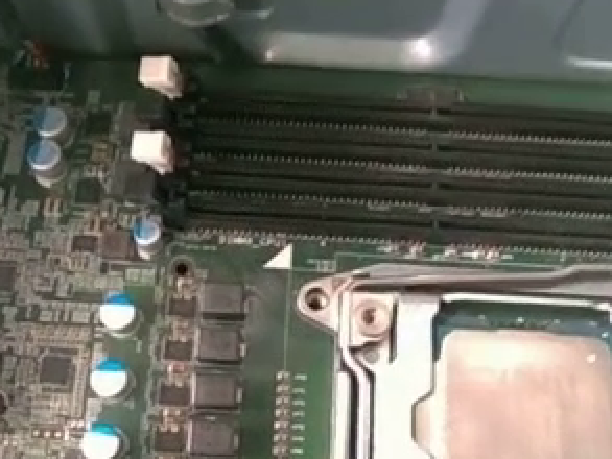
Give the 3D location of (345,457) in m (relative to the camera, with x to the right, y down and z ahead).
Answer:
(0.009, 0.049, 0.180)

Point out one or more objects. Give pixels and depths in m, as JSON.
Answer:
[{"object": "socket", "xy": [527, 437], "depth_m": 0.179}]

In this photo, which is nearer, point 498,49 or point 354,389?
point 354,389

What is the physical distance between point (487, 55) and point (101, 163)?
10.1 cm

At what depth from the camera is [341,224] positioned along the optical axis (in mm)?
200

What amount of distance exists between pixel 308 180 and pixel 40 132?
0.066 metres

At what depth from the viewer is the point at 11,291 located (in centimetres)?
19.3

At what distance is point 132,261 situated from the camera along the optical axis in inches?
7.75

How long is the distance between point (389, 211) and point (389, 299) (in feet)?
0.077

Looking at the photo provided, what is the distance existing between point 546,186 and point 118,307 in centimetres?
10.7

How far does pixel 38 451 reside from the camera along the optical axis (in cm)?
18.1

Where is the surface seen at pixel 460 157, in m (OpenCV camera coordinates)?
(0.038, -0.018, 0.207)

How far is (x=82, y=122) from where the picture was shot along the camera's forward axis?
0.685 ft

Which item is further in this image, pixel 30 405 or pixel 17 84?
pixel 17 84

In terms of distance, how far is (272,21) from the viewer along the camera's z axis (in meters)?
0.208

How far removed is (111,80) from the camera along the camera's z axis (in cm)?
21.4

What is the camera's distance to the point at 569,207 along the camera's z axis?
0.205m
